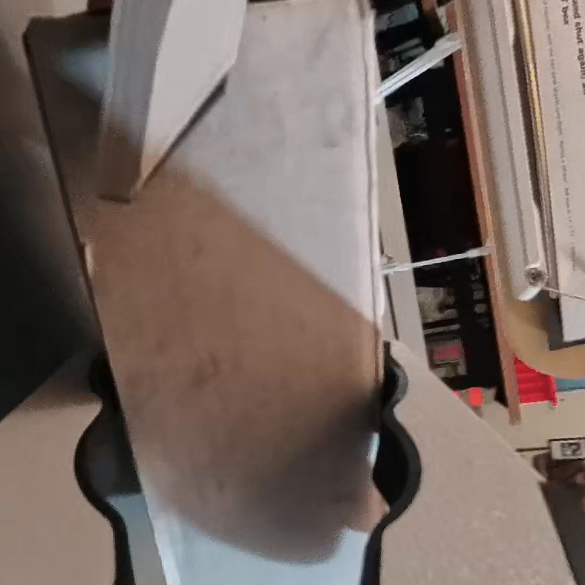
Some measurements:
<question>What's the camera's distance to the clipboard at pixel (493, 142)? [cm]</question>
<answer>41.5</answer>
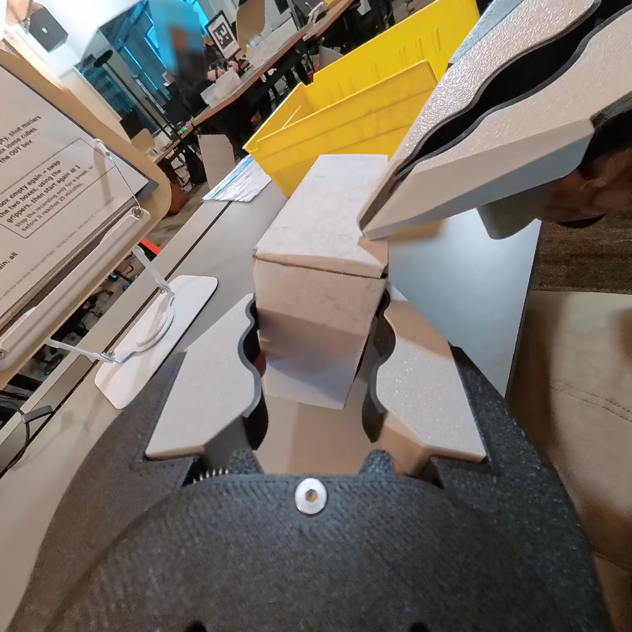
<question>What's the camera's distance to pixel (624, 54)? [cm]</question>
<answer>6.9</answer>
